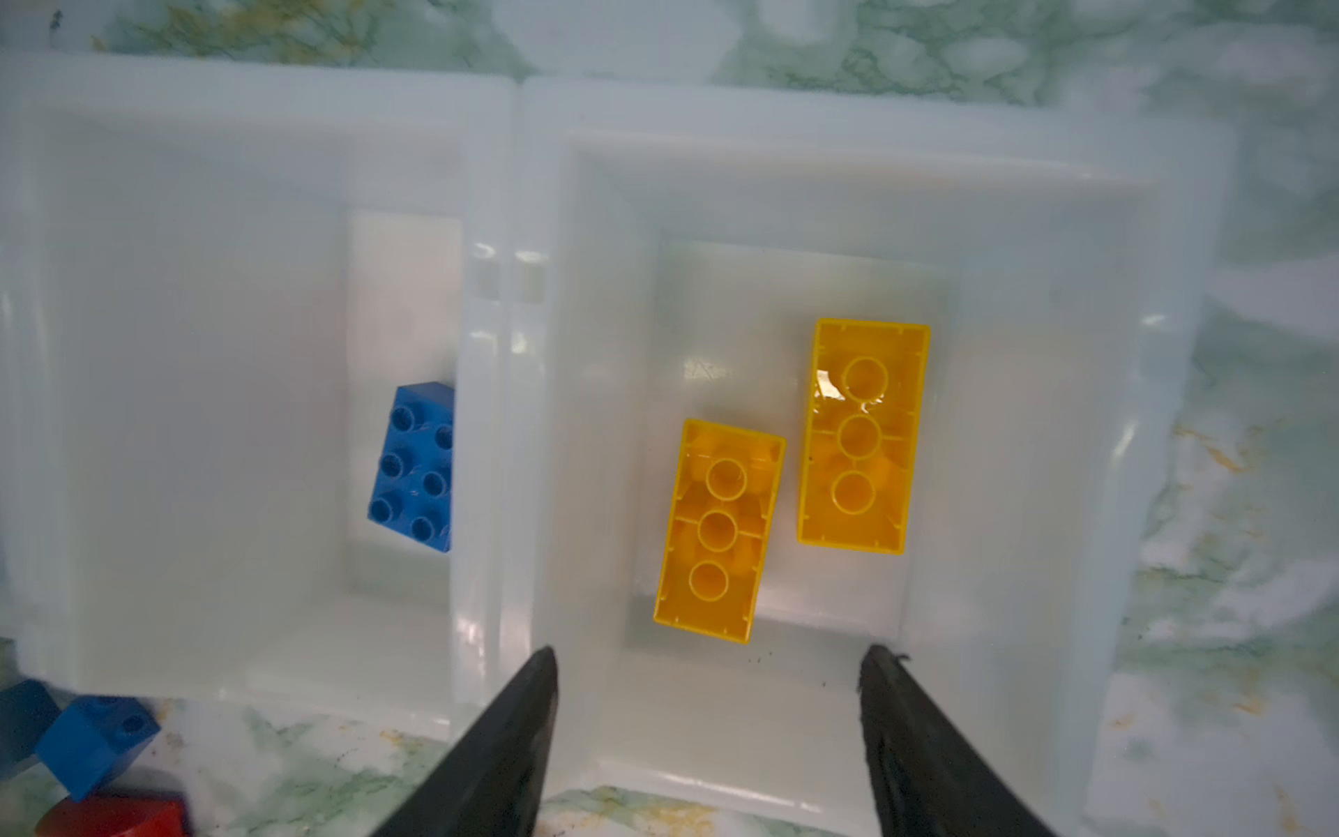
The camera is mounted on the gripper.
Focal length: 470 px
Operator: To set a block down between the blue block near (411,495) and the yellow lego near (727,480) in the image, which side of the yellow lego near (727,480) should it go on, right or left?
Robot: left
Operator: With x set to the yellow lego near (727,480)'s center column, would img[:, x:] contain the blue block near (411,495)'s center?
Robot: no
